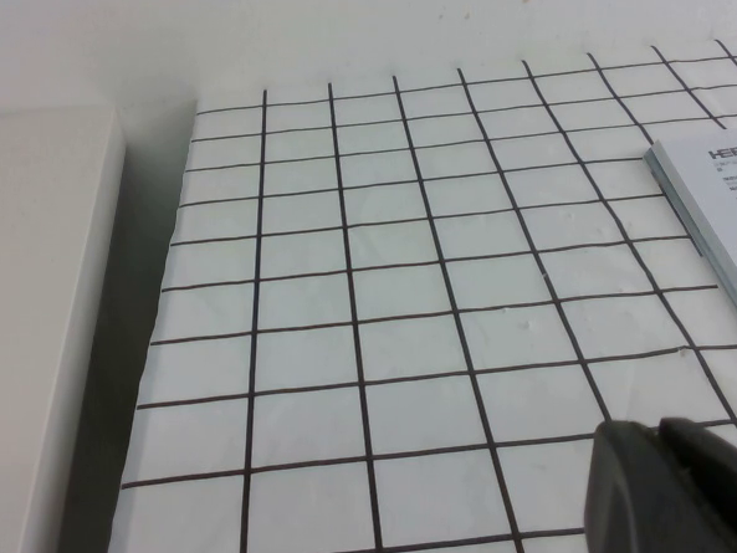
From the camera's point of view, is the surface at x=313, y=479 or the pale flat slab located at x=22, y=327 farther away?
the pale flat slab located at x=22, y=327
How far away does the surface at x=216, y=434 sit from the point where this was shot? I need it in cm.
32.4 centimetres
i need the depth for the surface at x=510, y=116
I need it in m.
0.530 metres
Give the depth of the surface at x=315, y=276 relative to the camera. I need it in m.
0.405 metres
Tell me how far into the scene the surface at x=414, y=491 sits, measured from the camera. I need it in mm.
296 millimetres
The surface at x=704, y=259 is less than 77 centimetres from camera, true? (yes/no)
yes
